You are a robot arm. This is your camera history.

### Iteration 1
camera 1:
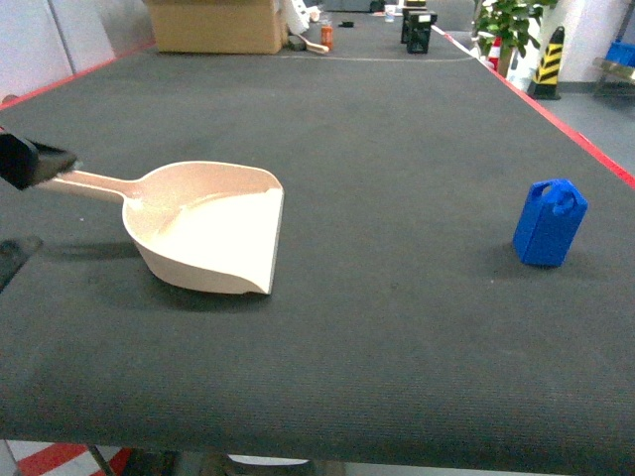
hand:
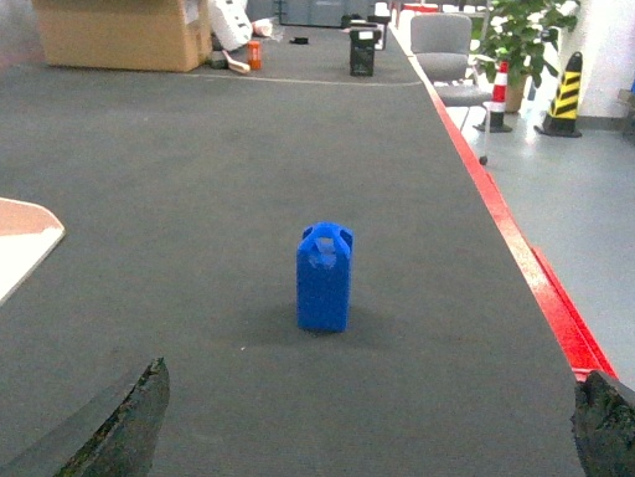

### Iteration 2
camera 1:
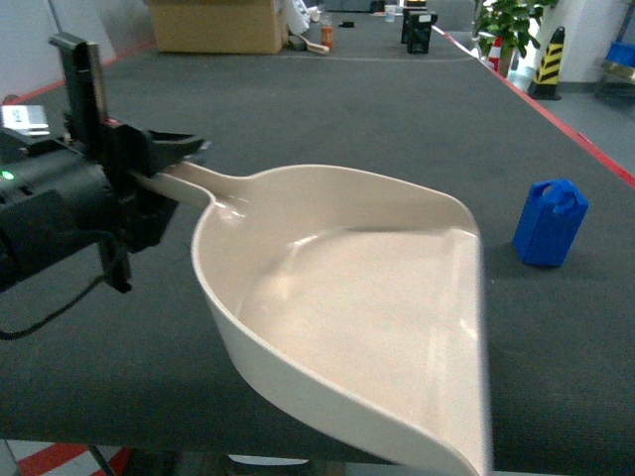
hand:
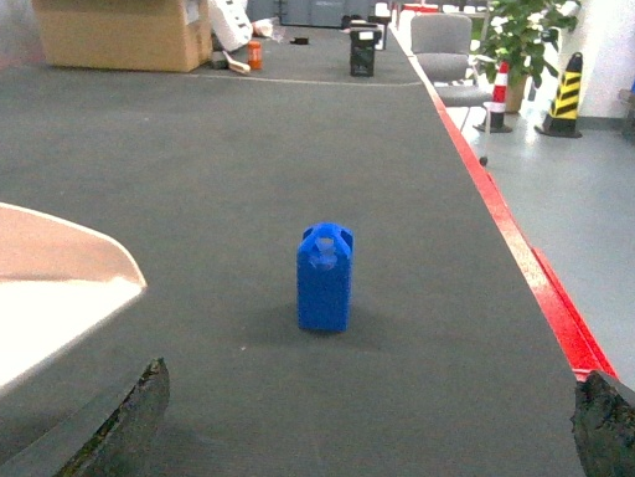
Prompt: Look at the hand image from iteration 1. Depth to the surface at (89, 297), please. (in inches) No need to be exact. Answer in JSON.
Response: {"value_in": 20}

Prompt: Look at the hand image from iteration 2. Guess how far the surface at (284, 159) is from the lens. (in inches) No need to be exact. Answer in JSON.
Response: {"value_in": 36}

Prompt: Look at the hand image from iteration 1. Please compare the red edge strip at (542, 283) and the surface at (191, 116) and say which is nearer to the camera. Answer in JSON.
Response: {"value": "red edge strip at (542, 283)"}

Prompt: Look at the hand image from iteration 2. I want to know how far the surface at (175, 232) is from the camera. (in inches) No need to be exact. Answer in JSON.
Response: {"value_in": 25}

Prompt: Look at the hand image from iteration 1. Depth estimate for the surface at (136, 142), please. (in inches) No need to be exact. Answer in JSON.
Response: {"value_in": 38}

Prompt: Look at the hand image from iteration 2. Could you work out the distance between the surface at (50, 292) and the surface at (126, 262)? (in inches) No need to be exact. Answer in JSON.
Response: {"value_in": 2}

